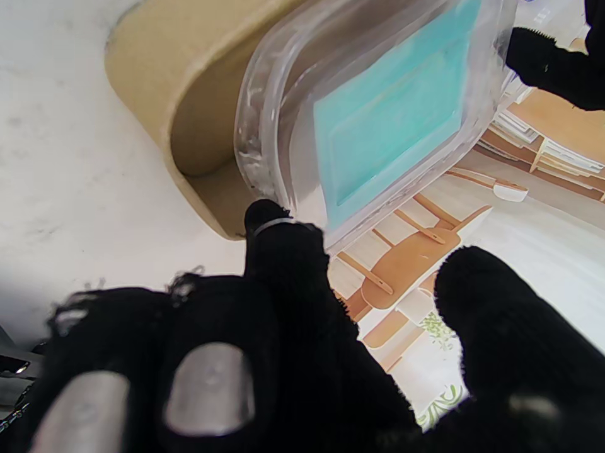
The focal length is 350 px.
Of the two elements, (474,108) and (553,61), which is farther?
(474,108)

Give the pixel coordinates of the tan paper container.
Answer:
(191,126)

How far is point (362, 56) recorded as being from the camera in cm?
13.3

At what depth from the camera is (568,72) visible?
17.0 cm

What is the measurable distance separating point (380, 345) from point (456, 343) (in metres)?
0.089

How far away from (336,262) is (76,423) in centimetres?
43.0

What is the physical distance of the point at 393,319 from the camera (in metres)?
0.437

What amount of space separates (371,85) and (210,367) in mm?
130

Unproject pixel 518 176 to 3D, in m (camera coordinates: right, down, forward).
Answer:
(0.371, -0.086, 0.588)

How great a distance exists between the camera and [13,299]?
17.9cm

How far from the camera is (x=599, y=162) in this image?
0.595 m

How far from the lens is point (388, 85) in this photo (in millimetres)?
154

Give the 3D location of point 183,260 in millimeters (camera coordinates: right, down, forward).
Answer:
(-91, 26, 265)

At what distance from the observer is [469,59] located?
0.180 meters

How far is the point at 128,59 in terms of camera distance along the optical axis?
0.125 m

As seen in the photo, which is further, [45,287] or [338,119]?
[45,287]

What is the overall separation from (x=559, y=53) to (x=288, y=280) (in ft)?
0.609

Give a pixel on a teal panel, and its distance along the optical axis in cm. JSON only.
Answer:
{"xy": [379, 106], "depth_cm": 15.8}

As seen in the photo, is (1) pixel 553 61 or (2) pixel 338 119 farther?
(1) pixel 553 61
